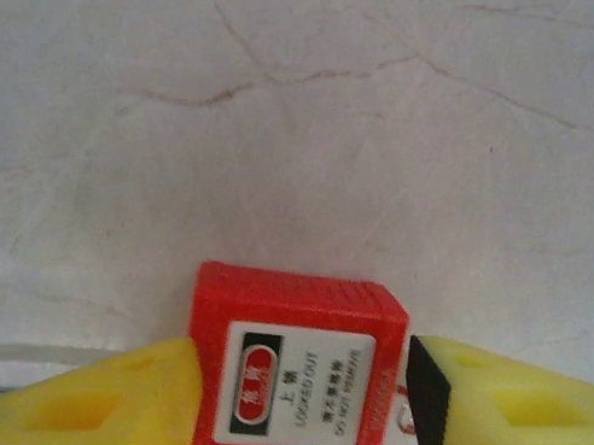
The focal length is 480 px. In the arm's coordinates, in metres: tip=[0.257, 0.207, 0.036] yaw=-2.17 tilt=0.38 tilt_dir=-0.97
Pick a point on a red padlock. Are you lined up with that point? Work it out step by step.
Red padlock: pixel (298, 316)
Spot straight below the gripper: (300, 354)
Gap right in the image ≈ -0.001 m
Gap up in the image ≈ 0.008 m
Image right, in the arm's axes = (cos(yaw), sin(yaw)) = (cos(-2.17), sin(-2.17)) = (-0.564, -0.826)
Image up, in the arm's axes = (-sin(yaw), cos(yaw)) = (0.826, -0.564)
Move = gap right · image right + gap up · image up = -0.001 · (-0.564, -0.826) + 0.008 · (0.826, -0.564) = (0.007, -0.004) m
Target = tip + move = (0.257, 0.207) + (0.007, -0.004) = (0.264, 0.203) m
Distance to move = √(0.007² + (-0.004)²) = 0.008 m
Lined up (within 0.02 m)? 0.008 < 0.02, so yes
